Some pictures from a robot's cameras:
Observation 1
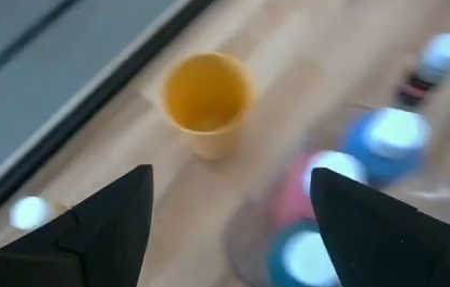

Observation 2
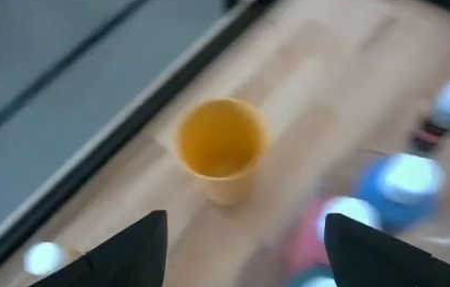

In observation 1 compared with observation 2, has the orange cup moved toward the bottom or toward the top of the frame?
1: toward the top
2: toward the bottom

1: toward the top

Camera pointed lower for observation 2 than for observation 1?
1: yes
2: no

2: no

